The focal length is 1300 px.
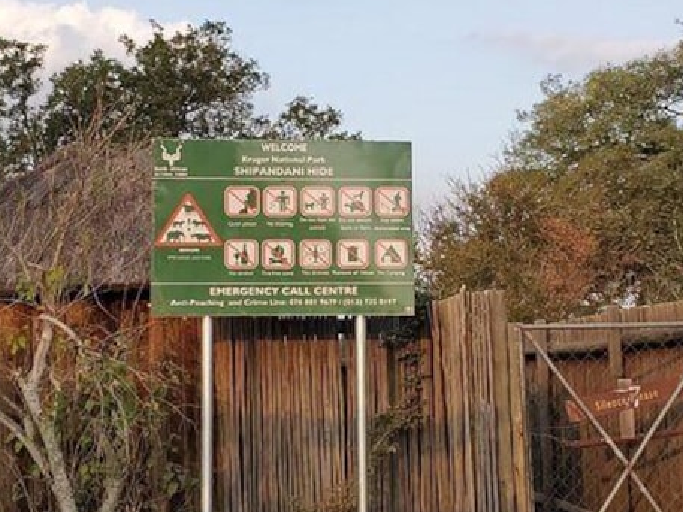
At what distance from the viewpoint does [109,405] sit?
10.5m

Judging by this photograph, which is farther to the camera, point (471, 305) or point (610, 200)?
point (610, 200)

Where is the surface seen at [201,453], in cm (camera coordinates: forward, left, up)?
(1100, 118, -166)

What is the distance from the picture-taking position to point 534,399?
13.4 meters

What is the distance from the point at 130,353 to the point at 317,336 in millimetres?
1605

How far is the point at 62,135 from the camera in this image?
28.9m

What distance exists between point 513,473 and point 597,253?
12.5m

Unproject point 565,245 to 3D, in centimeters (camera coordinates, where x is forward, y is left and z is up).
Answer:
(2048, -355, 17)

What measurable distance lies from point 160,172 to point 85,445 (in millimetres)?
2398

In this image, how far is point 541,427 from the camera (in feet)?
42.9

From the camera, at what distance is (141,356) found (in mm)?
11743

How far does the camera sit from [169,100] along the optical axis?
96.3 ft

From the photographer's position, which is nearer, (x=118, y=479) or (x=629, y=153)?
(x=118, y=479)

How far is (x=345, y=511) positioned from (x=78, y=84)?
20.2m

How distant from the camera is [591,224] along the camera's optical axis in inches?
837

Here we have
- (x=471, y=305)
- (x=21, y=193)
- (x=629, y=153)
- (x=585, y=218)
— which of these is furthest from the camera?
(x=629, y=153)

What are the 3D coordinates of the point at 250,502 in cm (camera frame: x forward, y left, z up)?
(1112, 77, -210)

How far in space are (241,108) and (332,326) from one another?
19.6 m

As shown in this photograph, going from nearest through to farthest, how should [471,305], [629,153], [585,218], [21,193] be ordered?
[471,305], [21,193], [585,218], [629,153]

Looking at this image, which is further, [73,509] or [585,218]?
[585,218]

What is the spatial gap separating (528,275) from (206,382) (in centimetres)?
903

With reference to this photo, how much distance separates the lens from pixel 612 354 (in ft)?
35.9

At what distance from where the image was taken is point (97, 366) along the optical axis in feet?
33.8
